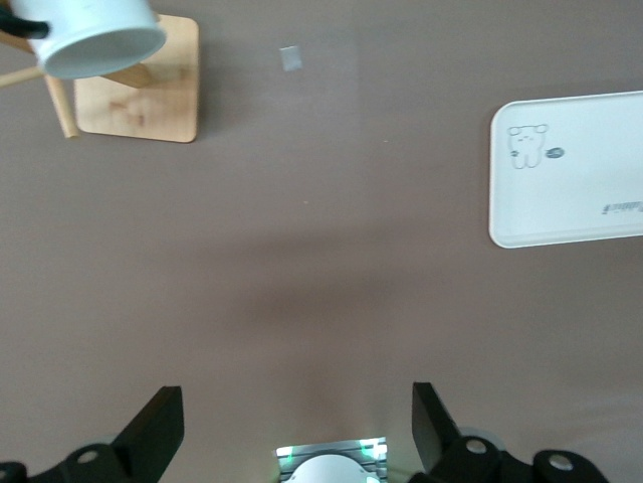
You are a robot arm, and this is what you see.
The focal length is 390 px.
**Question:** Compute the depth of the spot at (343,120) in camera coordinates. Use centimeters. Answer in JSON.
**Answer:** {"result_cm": 55.7}

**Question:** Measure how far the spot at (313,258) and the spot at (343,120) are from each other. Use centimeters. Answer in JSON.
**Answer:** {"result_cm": 20.9}

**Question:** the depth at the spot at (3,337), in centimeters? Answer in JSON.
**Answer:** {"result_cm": 61.2}

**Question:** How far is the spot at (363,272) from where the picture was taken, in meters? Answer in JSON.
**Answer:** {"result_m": 0.615}

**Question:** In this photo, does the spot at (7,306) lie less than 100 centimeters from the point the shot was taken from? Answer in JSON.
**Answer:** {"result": true}

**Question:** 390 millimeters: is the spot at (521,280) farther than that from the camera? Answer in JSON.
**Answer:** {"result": true}

